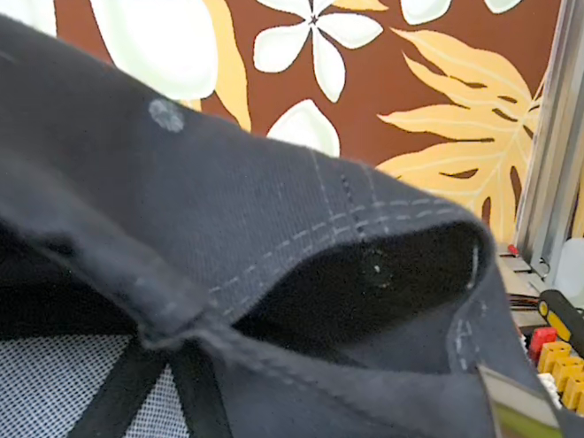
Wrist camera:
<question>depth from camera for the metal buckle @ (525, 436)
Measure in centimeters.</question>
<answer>About 9 cm.</answer>
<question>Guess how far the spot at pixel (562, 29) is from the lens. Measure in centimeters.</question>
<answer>I'd estimate 49 cm.</answer>
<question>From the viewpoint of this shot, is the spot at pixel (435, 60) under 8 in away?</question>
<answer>no</answer>
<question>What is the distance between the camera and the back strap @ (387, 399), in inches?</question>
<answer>Depth: 3 in.</answer>
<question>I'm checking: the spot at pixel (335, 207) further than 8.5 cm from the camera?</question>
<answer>yes</answer>
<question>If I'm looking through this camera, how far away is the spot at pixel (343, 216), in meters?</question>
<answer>It's 0.12 m away.</answer>
